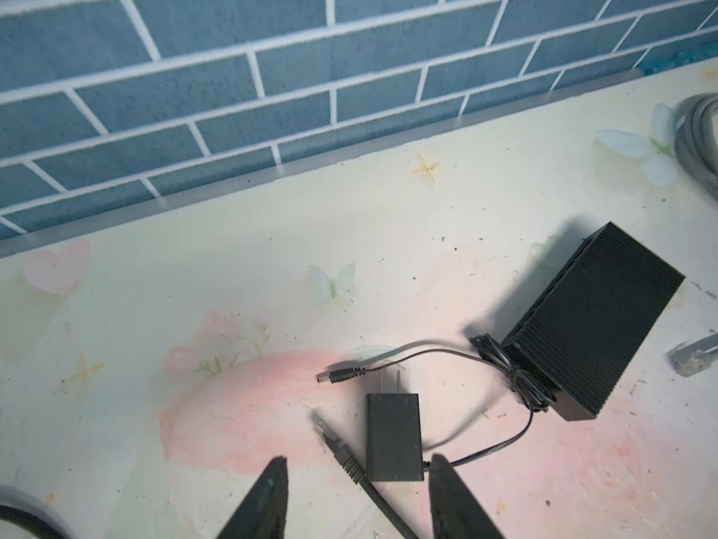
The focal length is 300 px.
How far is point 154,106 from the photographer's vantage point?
240mm

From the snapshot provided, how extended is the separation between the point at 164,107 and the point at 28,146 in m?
0.10

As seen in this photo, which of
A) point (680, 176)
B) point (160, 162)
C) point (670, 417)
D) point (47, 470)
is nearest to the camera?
point (47, 470)

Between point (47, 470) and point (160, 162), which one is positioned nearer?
point (47, 470)

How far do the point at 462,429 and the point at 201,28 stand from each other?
315mm

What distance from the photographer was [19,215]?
26.8 centimetres

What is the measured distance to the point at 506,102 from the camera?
380mm

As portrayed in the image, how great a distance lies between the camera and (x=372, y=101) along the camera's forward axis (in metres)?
0.31

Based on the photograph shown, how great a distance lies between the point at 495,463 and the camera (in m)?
0.20

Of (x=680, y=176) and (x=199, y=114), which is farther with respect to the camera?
(x=680, y=176)

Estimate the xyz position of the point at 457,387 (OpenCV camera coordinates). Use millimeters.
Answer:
(74, 84, 224)

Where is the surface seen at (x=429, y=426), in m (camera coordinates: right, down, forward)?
(0.051, 0.107, 0.212)

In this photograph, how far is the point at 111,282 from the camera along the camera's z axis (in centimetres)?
25.0

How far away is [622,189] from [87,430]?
1.633ft

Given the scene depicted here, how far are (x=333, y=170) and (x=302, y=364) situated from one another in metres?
0.18

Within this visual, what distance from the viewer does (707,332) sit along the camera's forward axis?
9.84 inches

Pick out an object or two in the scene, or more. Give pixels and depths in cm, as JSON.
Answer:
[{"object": "adapter", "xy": [394, 436], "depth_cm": 18.1}, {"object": "table", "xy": [262, 261], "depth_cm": 26.2}, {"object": "plug", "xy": [330, 436], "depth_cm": 20.2}]

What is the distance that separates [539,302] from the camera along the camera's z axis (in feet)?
0.79
